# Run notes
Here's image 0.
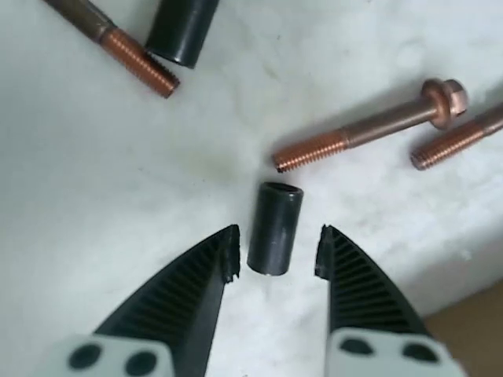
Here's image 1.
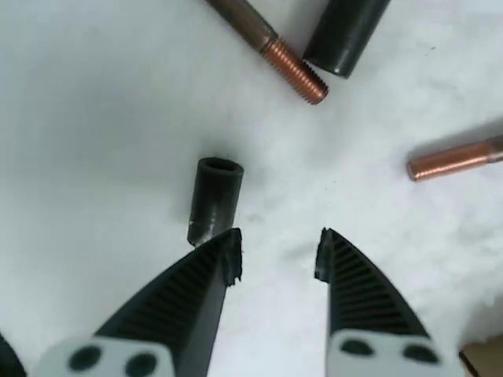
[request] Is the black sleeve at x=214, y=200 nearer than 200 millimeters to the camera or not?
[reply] Yep.
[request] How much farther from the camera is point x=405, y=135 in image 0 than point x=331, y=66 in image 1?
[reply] 33 millimeters.
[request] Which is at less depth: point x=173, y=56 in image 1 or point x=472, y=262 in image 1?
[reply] Point x=173, y=56 in image 1.
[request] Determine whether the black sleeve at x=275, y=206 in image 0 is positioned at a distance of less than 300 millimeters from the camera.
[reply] Yep.
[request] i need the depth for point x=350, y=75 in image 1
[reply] 134 millimeters.
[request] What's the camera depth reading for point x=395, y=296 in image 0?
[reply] 93 millimeters.
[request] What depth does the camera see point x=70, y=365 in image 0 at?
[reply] 69 millimeters.
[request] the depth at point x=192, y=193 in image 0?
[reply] 146 millimeters.
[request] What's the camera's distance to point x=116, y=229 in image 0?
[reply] 145 millimeters.
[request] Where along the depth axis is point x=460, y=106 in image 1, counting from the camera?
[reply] 139 millimeters.
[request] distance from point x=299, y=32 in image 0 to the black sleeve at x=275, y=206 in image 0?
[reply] 68 millimeters.
